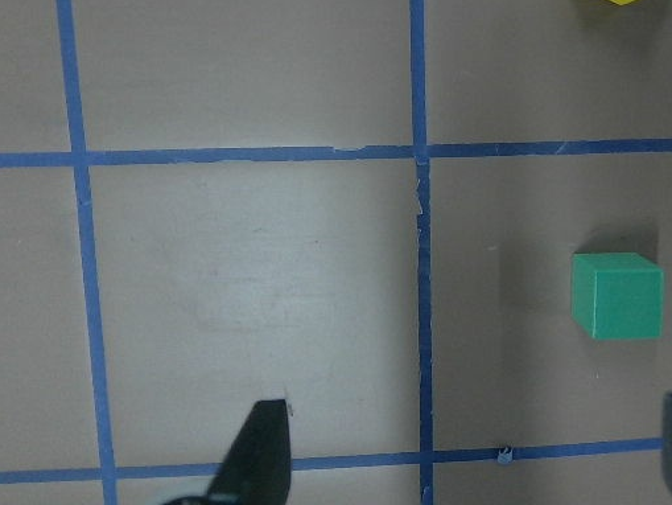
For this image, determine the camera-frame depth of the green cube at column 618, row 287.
I'd say 41.7 cm.
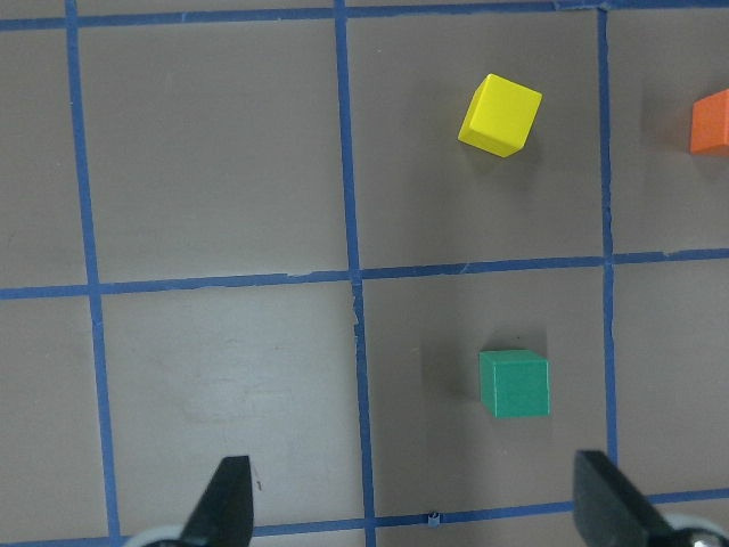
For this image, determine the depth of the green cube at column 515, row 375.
I'd say 45.5 cm.
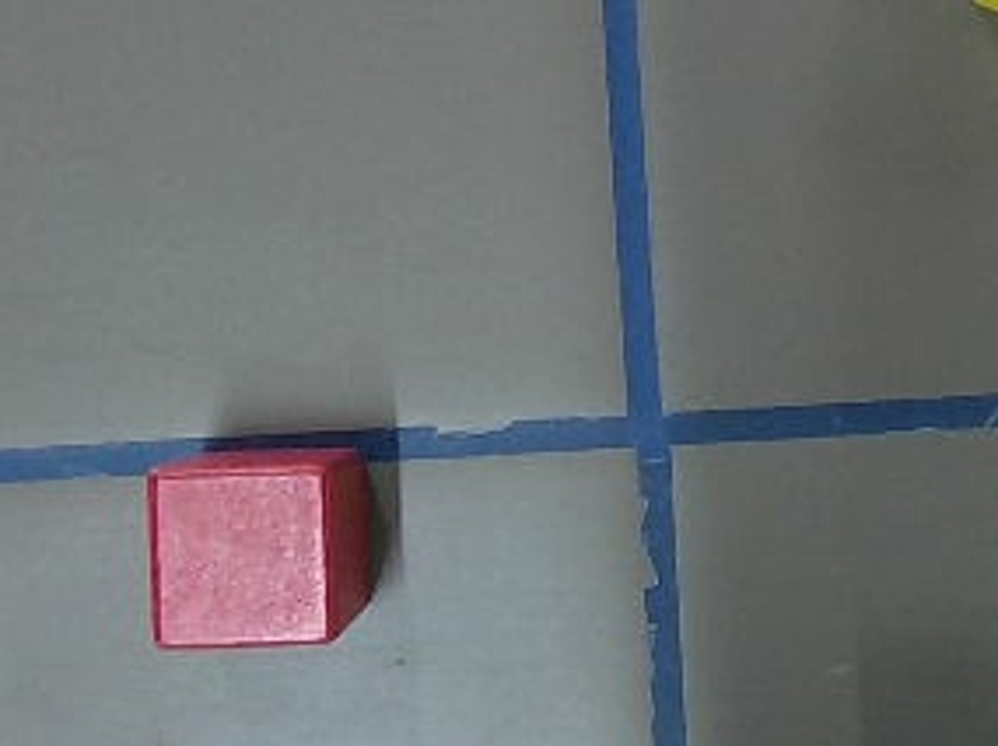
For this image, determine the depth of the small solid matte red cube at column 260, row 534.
I'd say 43.0 cm.
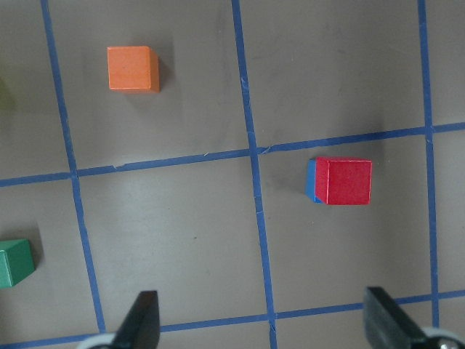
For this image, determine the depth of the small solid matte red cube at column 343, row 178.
I'd say 36.6 cm.
